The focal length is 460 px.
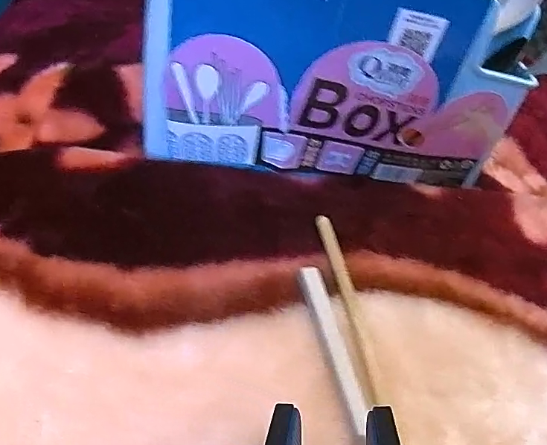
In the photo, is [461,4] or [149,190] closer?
[461,4]

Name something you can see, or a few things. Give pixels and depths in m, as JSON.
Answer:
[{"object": "utensil box", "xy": [326, 51], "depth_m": 0.173}, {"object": "blanket", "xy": [50, 387], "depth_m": 0.131}]

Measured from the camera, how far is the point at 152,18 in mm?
173

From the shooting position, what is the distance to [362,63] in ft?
0.579

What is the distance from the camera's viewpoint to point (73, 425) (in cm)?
12.4

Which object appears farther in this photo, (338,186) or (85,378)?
(338,186)

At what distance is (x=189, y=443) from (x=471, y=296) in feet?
0.425

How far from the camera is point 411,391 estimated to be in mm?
146

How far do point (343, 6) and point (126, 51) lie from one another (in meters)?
0.197

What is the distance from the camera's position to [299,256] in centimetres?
18.2

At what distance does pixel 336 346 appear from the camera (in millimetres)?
151

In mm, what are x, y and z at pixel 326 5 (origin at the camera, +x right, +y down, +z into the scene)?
(17, -82, 158)

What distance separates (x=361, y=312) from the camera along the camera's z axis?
0.167 m

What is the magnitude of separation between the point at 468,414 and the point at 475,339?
1.37 inches

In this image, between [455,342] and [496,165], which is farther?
[496,165]

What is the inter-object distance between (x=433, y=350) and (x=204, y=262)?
9.3 centimetres

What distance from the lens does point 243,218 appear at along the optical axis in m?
0.194

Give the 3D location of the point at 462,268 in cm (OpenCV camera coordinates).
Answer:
(8.4, 1.9, 19.3)
